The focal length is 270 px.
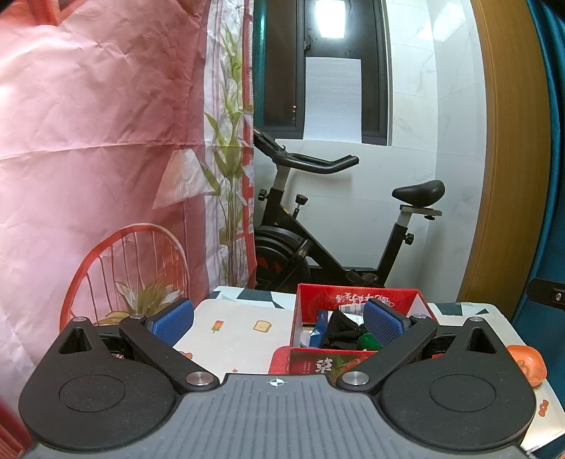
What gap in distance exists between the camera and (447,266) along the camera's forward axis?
1.01 m

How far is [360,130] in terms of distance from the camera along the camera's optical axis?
54.21 inches

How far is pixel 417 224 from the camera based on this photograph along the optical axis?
52.55 inches

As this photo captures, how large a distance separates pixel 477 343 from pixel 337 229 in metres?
1.39

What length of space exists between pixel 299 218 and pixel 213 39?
3.413 ft

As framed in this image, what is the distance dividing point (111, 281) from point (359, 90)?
4.978ft

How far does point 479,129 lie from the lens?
71.1 centimetres

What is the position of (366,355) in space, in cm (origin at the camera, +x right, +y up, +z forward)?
(14.8, -19.7, 39.4)

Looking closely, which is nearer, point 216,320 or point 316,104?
point 216,320

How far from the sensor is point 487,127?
648 mm

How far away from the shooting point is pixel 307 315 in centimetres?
63.8

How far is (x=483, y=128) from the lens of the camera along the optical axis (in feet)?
2.21

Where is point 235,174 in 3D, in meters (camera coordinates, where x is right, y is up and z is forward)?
(-0.148, 0.214, 0.876)

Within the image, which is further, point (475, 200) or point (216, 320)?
point (475, 200)

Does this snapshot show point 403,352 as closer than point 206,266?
Yes

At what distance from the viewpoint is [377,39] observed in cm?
117.2

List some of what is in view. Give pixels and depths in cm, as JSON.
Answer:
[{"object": "tabletop", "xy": [239, 328], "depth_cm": 64.4}]

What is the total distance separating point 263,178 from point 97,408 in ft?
4.64
